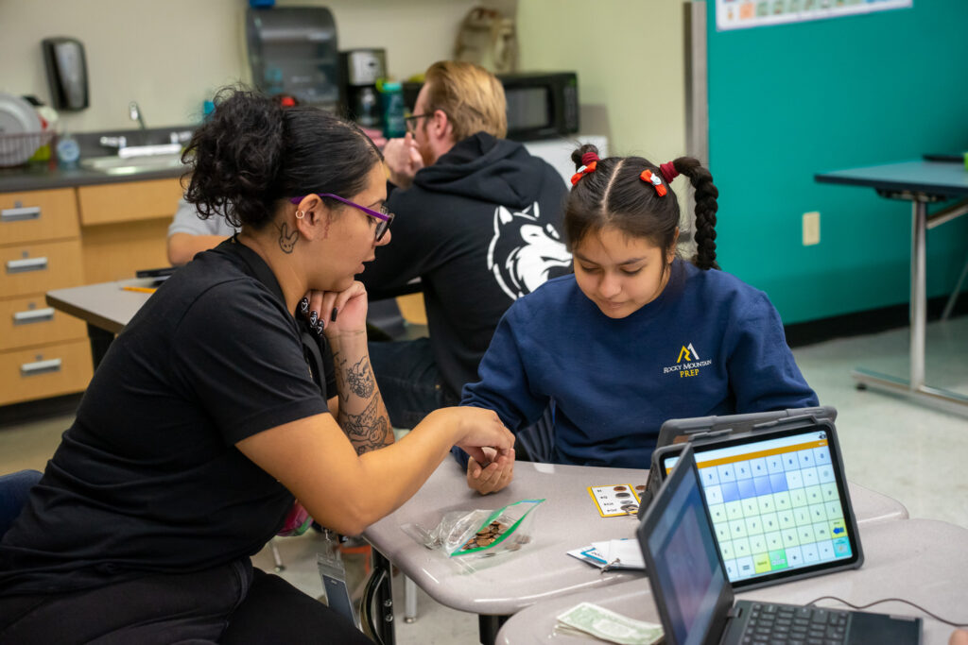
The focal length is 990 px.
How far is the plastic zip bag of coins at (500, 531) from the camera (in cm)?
125.0
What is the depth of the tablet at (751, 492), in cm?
113.4
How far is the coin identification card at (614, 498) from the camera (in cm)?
133.7
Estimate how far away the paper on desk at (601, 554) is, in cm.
118.4
